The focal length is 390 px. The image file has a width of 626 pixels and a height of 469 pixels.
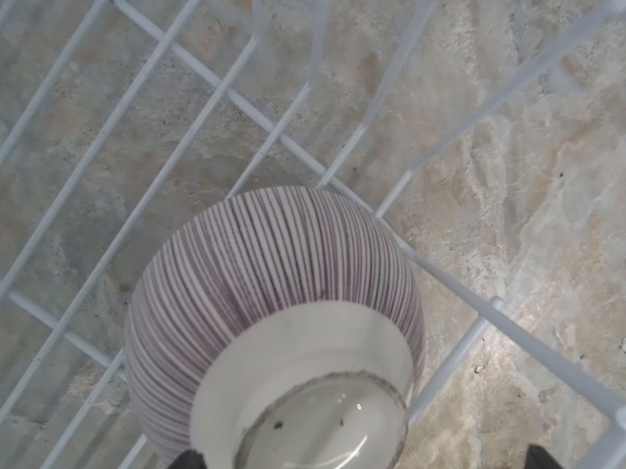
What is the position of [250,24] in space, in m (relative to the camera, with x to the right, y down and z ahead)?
(-0.026, -0.085, 0.175)

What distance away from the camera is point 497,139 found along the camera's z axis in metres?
0.171

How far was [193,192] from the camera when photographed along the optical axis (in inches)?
7.19

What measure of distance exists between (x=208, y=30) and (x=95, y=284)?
118 mm

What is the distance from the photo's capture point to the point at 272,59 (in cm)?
17.5

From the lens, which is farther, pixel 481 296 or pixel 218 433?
pixel 481 296

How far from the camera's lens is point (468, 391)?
0.181 m

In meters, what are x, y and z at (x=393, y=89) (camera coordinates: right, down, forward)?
(0.036, -0.060, 0.173)

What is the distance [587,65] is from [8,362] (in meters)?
0.294

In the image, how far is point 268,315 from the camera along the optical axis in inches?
4.17

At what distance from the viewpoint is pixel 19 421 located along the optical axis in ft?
0.646

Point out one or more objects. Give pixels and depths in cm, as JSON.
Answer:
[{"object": "striped bowl", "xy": [271, 306], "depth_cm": 10.7}]

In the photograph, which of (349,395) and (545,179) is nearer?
(349,395)

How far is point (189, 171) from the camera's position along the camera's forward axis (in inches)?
7.16

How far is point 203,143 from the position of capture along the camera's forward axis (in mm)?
180

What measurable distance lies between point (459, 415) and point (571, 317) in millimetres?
70

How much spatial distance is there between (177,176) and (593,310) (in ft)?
0.668
